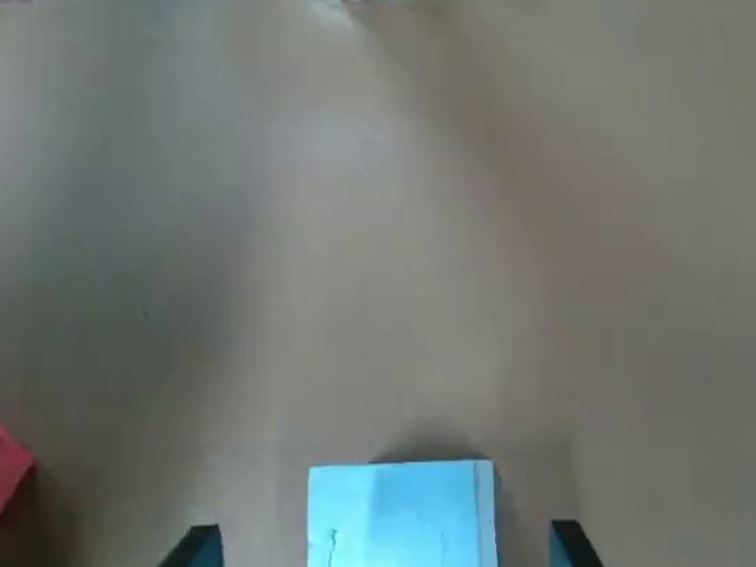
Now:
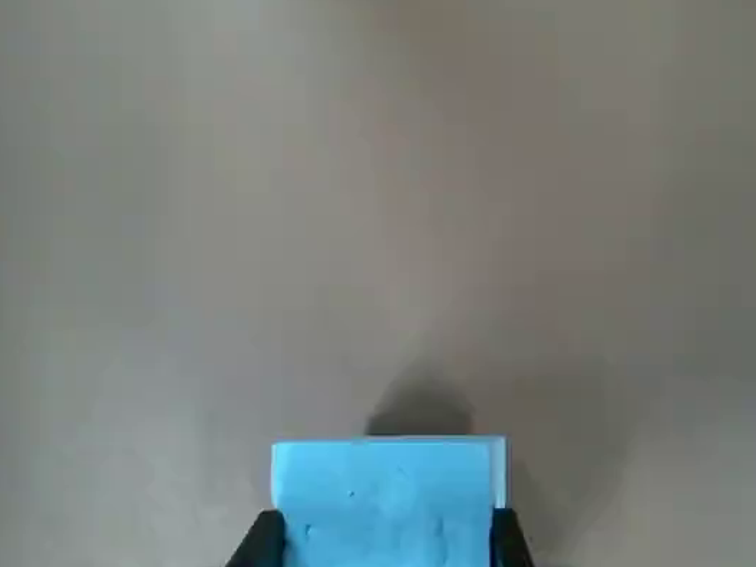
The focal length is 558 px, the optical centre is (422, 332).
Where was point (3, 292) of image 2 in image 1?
[185, 410]
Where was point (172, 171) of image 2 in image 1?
[335, 315]
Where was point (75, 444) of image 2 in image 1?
[226, 550]
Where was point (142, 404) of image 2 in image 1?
[290, 515]
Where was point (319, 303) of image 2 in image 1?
[455, 431]
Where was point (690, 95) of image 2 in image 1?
out of view
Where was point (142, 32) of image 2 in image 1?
[322, 209]
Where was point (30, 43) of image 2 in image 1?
[236, 219]
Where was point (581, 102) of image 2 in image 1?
[690, 263]
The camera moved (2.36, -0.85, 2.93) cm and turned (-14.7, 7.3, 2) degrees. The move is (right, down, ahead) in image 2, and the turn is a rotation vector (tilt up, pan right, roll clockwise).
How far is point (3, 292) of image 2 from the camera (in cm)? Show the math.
In image 1: (185, 410)
Lens distortion: small
Corrected for the turn = (185, 410) rotated by (14.7, -7.3, -2) degrees = (98, 276)
Shift in x = 98 - 3 = 95 px
Pixels from centre = 98 - 422 = -324 px
Depth = (focal length * move right - pixels from centre * move ahead) / shift = (558 * 2.36 - (-324) * 2.93) / 95 = (1316.88 - (-949.32)) / 95 = 2266.2 / 95 = 23.9 cm
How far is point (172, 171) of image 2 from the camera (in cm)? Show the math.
In image 1: (335, 315)
Lens distortion: small
Corrected for the turn = (335, 315) rotated by (14.7, -7.3, -2) degrees = (251, 169)
Shift in x = 251 - 172 = 79 px
Pixels from centre = 251 - 422 = -171 px
Depth = (focal length * move right - pixels from centre * move ahead) / shift = (558 * 2.36 - (-171) * 2.93) / 79 = (1316.88 - (-501.03)) / 79 = 1817.91 / 79 = 23.0 cm
